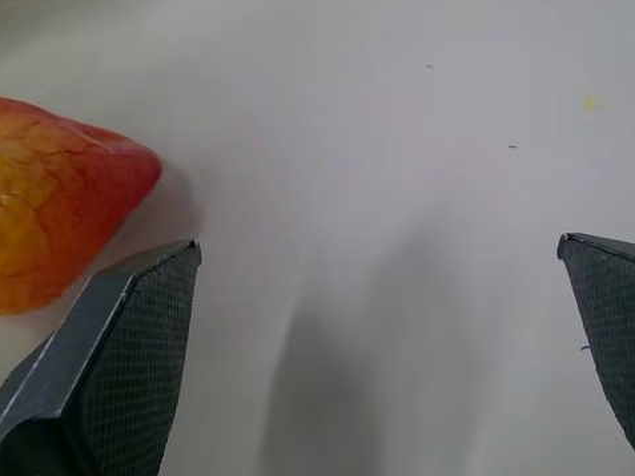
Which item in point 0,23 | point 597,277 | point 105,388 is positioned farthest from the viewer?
point 0,23

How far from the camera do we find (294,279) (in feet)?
0.459

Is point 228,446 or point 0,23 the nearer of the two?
point 228,446

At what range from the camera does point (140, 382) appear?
7.2cm

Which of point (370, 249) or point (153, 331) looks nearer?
point (153, 331)

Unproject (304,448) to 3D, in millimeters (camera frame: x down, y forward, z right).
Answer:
(45, 113, -3)

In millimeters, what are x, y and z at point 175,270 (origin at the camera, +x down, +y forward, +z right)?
(5, 88, -24)

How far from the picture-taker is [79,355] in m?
0.061

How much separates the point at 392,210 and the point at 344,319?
0.129ft

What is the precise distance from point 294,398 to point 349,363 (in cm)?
1.5

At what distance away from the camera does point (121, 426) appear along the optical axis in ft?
0.218

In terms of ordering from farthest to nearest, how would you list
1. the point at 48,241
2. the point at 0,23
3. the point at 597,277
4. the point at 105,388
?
1. the point at 0,23
2. the point at 48,241
3. the point at 597,277
4. the point at 105,388

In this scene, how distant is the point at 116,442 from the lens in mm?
65

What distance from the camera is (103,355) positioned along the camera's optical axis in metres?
0.062

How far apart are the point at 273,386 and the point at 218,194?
63 mm

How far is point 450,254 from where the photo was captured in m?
0.145

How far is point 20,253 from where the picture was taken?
0.118 meters

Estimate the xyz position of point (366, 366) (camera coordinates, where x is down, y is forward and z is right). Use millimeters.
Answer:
(31, 125, 12)

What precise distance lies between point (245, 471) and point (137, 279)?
0.057 metres

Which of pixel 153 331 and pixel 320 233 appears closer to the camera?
pixel 153 331

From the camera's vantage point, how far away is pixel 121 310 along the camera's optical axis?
68 mm

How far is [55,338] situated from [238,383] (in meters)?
0.062

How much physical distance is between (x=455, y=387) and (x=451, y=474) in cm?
1.9
